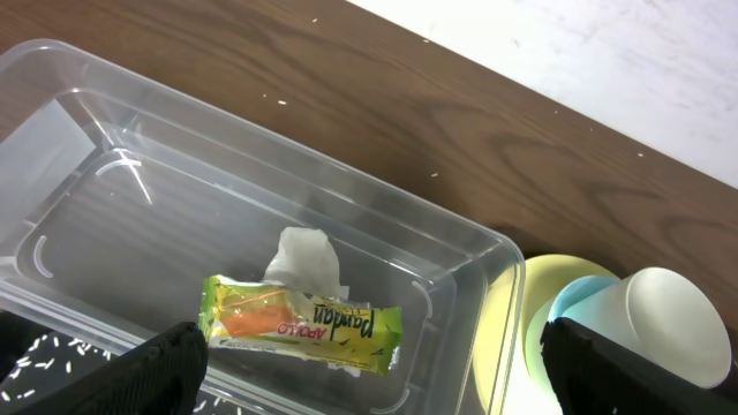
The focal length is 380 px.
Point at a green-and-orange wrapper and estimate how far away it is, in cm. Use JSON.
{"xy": [260, 316], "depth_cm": 24.2}
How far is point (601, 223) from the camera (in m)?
0.38
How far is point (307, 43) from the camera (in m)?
0.40
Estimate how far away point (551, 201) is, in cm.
38.0
